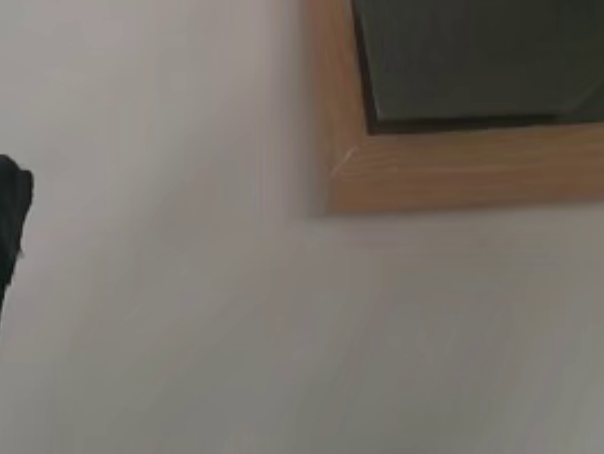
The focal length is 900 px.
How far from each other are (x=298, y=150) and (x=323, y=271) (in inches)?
1.22

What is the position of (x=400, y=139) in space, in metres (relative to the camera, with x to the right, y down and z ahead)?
(0.022, -0.020, 0.201)

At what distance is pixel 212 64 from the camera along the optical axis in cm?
22.8

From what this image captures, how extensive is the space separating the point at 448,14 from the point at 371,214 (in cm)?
5.1

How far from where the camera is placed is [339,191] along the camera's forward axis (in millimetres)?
208

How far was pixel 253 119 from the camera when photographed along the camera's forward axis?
223 mm

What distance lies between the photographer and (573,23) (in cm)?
20.9

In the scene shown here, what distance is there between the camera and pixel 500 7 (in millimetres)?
211

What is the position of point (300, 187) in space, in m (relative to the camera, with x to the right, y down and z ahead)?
(0.000, -0.010, 0.216)

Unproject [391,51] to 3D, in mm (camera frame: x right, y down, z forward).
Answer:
(21, -41, 207)

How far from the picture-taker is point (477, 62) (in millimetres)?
205

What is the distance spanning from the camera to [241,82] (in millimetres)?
226

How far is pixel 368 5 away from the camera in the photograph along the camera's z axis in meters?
0.212

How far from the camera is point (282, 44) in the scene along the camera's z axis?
0.230 m
